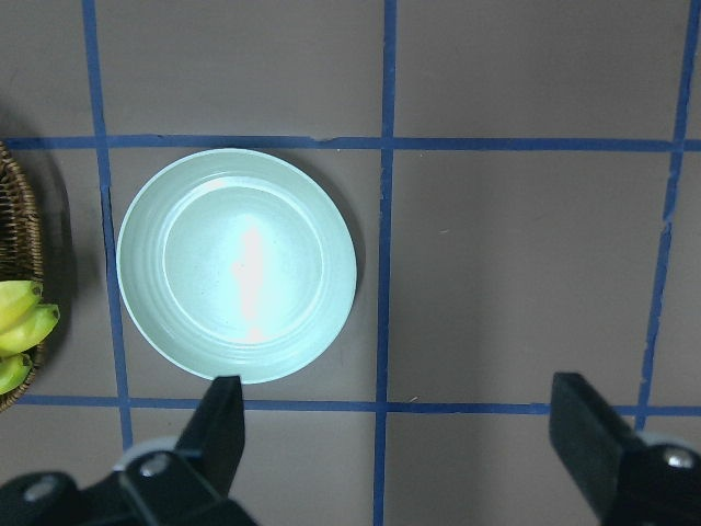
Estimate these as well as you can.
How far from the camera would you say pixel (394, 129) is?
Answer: 42.4 centimetres.
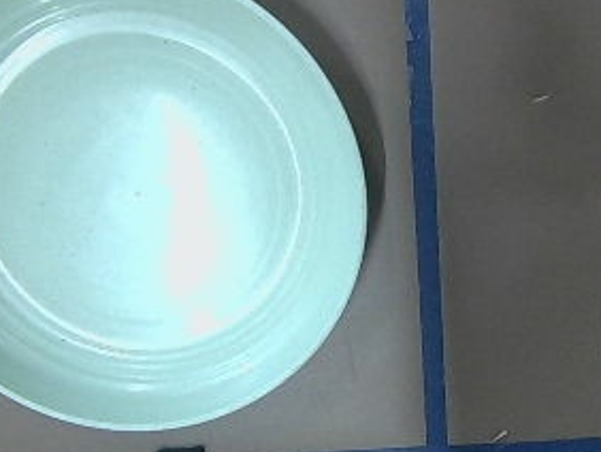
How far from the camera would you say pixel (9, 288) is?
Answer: 45.5 centimetres.
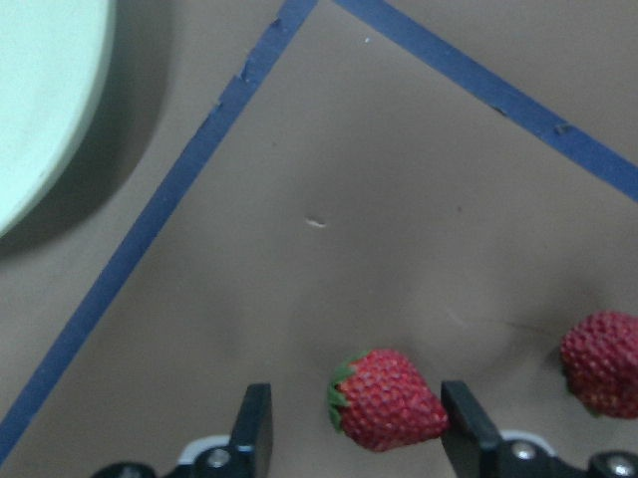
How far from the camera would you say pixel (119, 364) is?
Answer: 17.1 centimetres.
